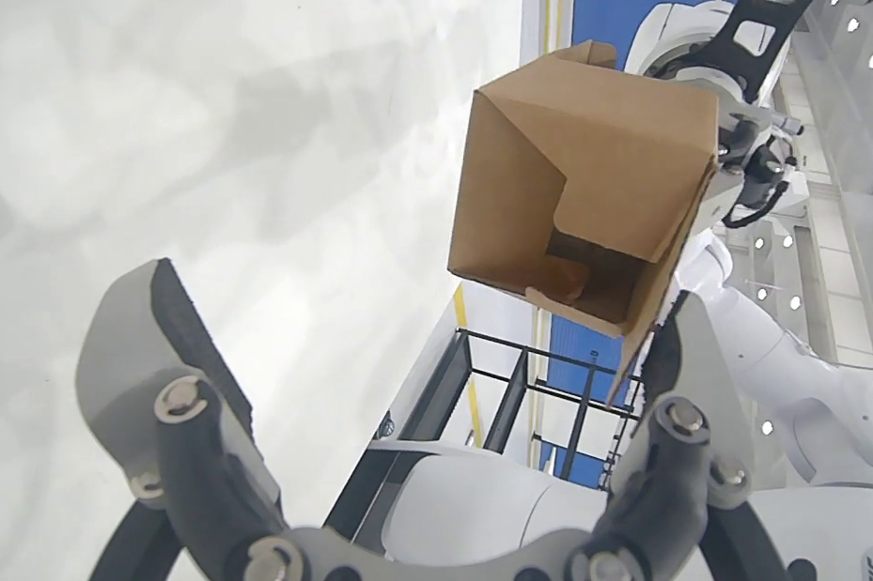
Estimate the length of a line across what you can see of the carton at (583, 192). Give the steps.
Actual size ≈ 8.3 cm
Edge pixels: (465, 144), (688, 234)
Size in the image = √((688 - 465)² + (234 - 144)²) = 240 px
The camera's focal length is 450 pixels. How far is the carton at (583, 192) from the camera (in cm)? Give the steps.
Distance from the camera = focal length × actual size / size in the image = 450 × 8.3 / 240 = 15.6 cm
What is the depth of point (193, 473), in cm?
6.4
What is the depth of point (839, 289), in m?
4.635
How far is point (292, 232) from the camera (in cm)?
27.6
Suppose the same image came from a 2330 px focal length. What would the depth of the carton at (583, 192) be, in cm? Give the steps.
Distance from the camera = focal length × actual size / size in the image = 2330 × 8.3 / 240 = 80.6 cm
